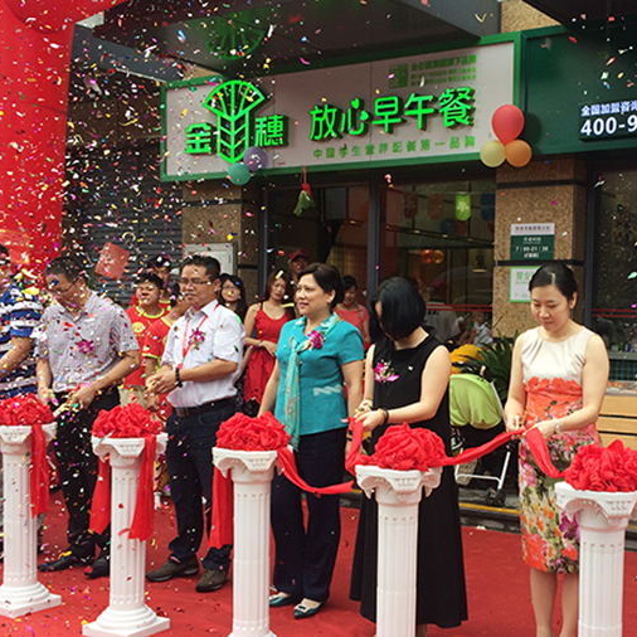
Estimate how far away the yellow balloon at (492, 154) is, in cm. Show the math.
Edge pixels: (493, 139), (493, 168)
Actual span ~ 23.9 cm
Span in the image = 168 - 139 = 29 px
Focal length ~ 860 px
Depth = focal length * actual span / span in the image = 860 * 23.9 / 29 = 708.8 cm
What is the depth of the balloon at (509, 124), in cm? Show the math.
Edge pixels: (505, 104), (505, 145)
Actual span ~ 33.4 cm
Span in the image = 145 - 104 = 41 px
Depth = focal length * actual span / span in the image = 860 * 33.4 / 41 = 700.6 cm
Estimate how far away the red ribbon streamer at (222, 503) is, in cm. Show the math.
Edge pixels: (219, 468), (215, 548)
Actual span ~ 35.9 cm
Span in the image = sqrt((219 - 215)**2 + (548 - 468)**2) = 80 px
Depth = focal length * actual span / span in the image = 860 * 35.9 / 80 = 385.9 cm
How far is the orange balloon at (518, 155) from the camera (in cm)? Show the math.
Edge pixels: (518, 139), (518, 167)
Actual span ~ 23.5 cm
Span in the image = 167 - 139 = 28 px
Depth = focal length * actual span / span in the image = 860 * 23.5 / 28 = 721.8 cm
